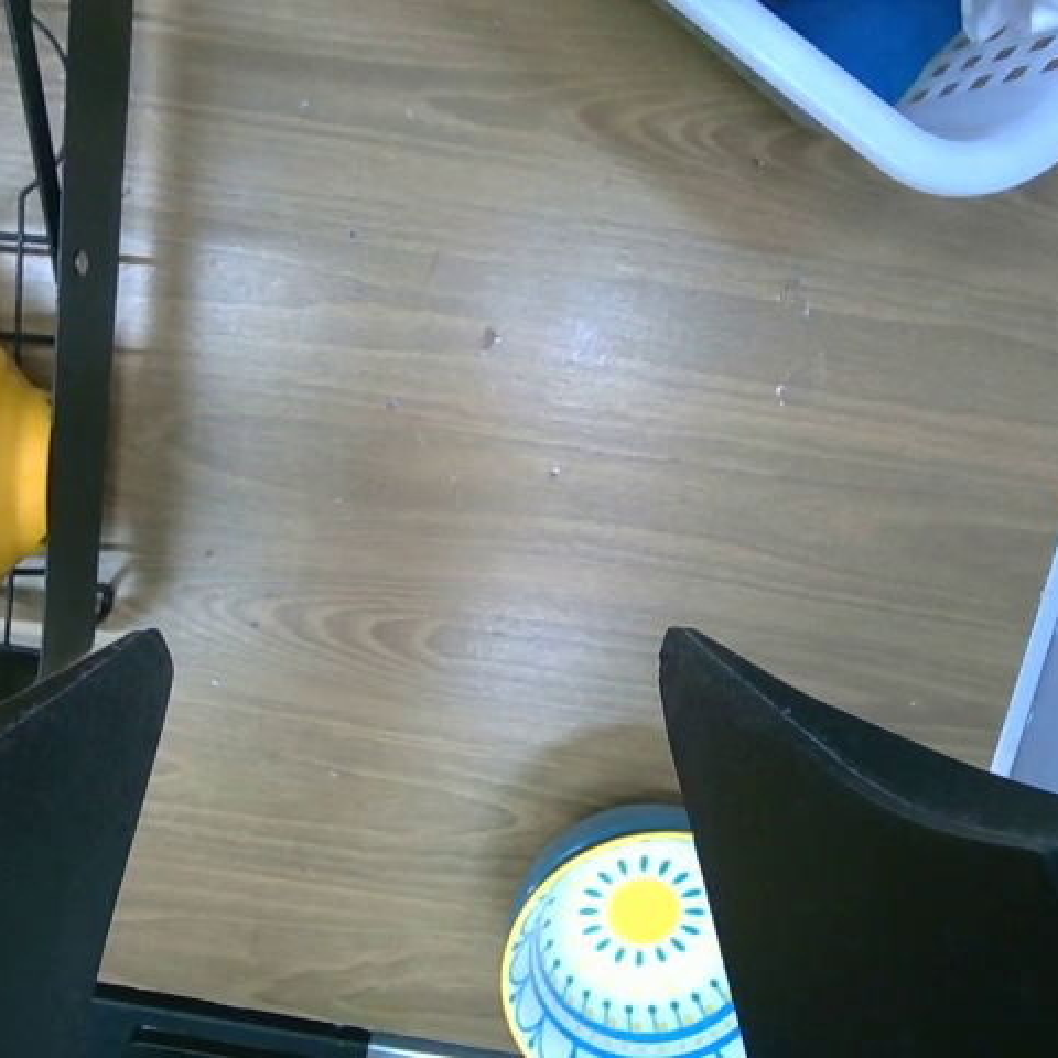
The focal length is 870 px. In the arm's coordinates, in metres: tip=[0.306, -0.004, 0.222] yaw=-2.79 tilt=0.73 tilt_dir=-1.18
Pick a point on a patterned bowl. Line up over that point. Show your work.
Patterned bowl: pixel (611, 959)
Going straight down, the gripper lands at: (446, 510)
Offset right in the image ≈ 0.070 m
Offset up in the image ≈ -0.195 m
Image right, in the arm's axes = (cos(yaw), sin(yaw)) = (cos(-2.79), sin(-2.79)) = (-0.939, -0.344)
Image up, in the arm's axes = (-sin(yaw), cos(yaw)) = (0.344, -0.939)
Move = offset right × image right + offset up × image up = 0.070 × (-0.939, -0.344) + (-0.195) × (0.344, -0.939) = (-0.133, 0.159) m
Goal = tip + move = (0.306, -0.004) + (-0.133, 0.159) = (0.173, 0.155) m
Length of the move = √((-0.133)² + 0.159²) = 0.207 m
Lined up to begin with (within 0.02 m)? 0.207 ≥ 0.02, so no
